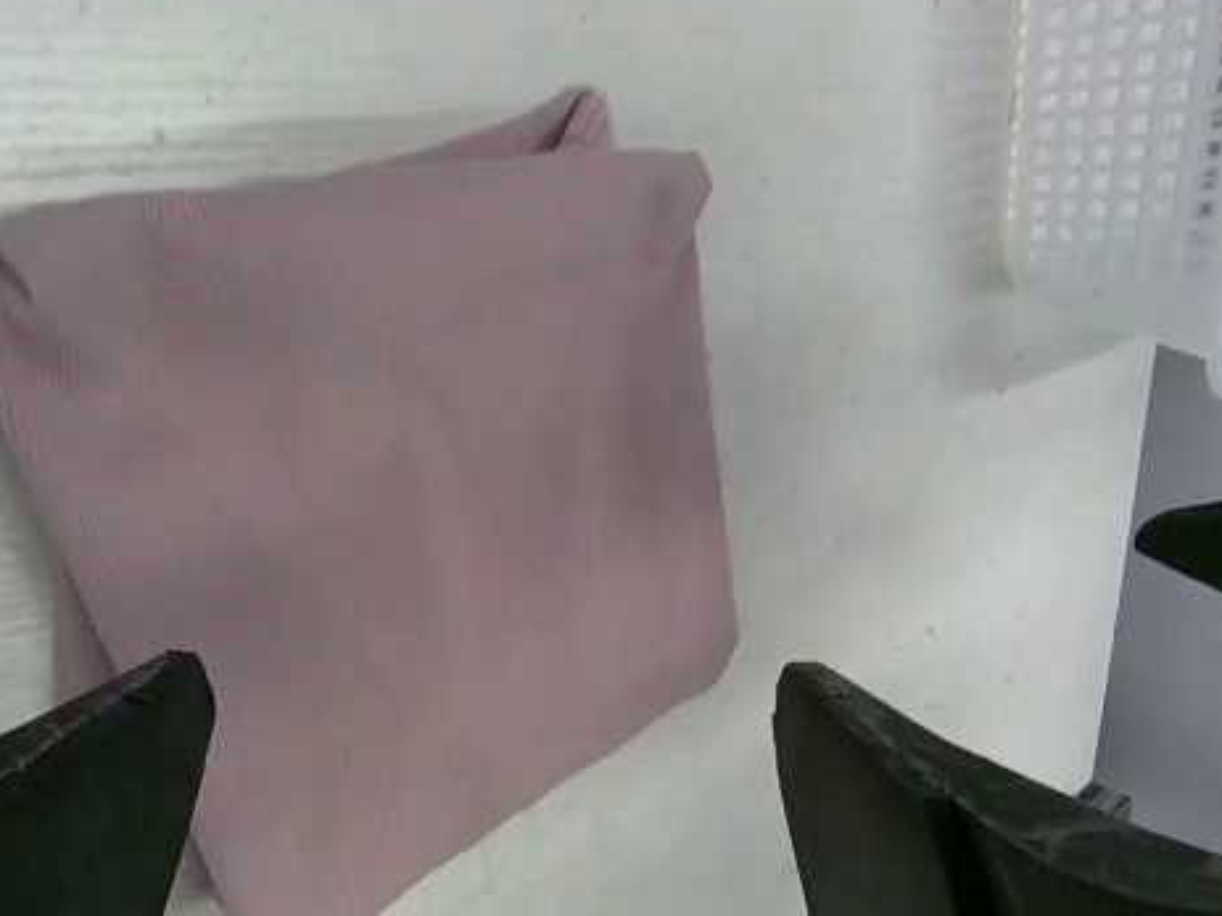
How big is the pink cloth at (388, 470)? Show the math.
Physical size ≈ 17.3 cm
Opposite edges: (324, 179), (470, 844)
Apparent size = √((470 - 324)² + (844 - 179)²) = 681 px
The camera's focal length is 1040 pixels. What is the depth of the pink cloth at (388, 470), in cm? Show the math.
Distance from the camera = focal length · physical size / apparent size = 1040 · 17.3 / 681 = 26.4 cm
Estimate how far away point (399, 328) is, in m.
0.244
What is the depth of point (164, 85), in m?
0.222
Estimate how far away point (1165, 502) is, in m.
0.677
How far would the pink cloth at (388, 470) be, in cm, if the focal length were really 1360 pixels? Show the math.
Distance from the camera = focal length · physical size / apparent size = 1360 · 17.3 / 681 = 34.5 cm
